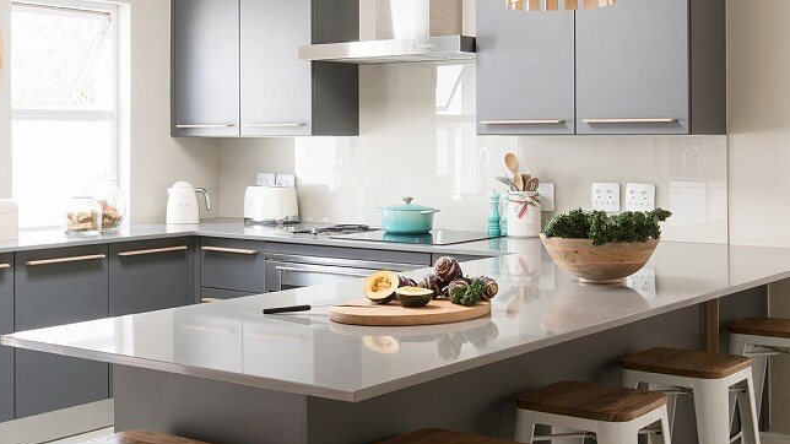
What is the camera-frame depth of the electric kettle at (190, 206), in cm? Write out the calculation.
Edges: (166, 204), (210, 204)
True span parallel to the image plane ≈ 23.1 cm
Apparent span = 210 − 166 = 44 px
Focal length ≈ 1140 px
Depth = focal length × true span / apparent span = 1140 × 23.1 / 44 = 598.5 cm
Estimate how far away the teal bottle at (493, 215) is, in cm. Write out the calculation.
Edges: (493, 192), (493, 238)
True span parallel to the image plane ≈ 21.2 cm
Apparent span = 238 − 192 = 46 px
Depth = focal length × true span / apparent span = 1140 × 21.2 / 46 = 525.4 cm
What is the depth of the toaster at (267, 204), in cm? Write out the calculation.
Edges: (243, 204), (298, 204)
True span parallel to the image plane ≈ 28.3 cm
Apparent span = 298 − 243 = 55 px
Depth = focal length × true span / apparent span = 1140 × 28.3 / 55 = 586.6 cm
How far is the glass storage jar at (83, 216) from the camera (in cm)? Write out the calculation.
Edges: (85, 194), (85, 234)
True span parallel to the image plane ≈ 19.1 cm
Apparent span = 234 − 194 = 40 px
Depth = focal length × true span / apparent span = 1140 × 19.1 / 40 = 544.4 cm
